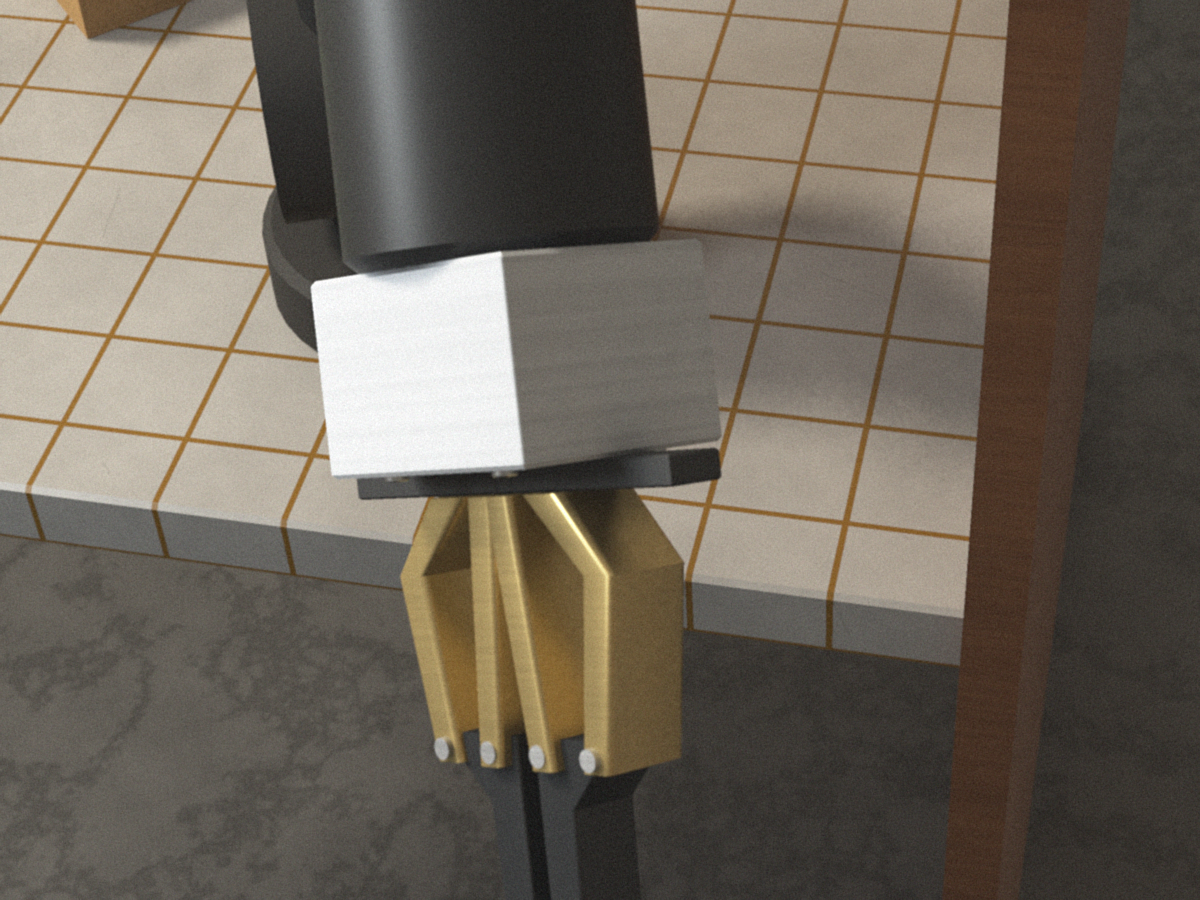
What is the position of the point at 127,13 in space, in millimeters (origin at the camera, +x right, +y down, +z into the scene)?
(-208, -192, 1068)

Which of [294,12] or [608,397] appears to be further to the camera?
[294,12]

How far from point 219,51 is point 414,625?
23.90 inches

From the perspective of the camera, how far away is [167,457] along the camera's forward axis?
877mm

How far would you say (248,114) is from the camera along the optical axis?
102.1 centimetres

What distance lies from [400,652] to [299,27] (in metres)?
1.19

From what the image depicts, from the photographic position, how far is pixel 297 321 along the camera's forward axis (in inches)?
35.64

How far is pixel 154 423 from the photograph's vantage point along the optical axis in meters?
0.89

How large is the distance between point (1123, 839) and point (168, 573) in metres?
0.81

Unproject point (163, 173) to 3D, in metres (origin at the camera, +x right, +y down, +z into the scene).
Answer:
(-0.179, -0.113, 0.996)

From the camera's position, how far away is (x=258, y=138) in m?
1.01

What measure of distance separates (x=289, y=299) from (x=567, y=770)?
1.510 ft

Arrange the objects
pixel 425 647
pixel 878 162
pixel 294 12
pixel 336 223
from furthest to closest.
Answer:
pixel 878 162 > pixel 336 223 > pixel 294 12 > pixel 425 647

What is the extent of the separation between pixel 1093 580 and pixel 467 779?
53.9cm

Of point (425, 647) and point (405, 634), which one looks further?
point (405, 634)

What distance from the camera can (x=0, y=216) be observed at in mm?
982

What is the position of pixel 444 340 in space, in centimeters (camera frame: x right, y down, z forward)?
(-2.9, -2.1, 45.6)

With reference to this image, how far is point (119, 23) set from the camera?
3.507ft

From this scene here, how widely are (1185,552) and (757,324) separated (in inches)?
46.52

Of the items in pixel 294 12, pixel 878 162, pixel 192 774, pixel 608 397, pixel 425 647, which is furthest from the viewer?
pixel 192 774

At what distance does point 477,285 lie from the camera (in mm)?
447

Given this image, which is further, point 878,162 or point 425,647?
point 878,162

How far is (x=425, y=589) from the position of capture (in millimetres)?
495
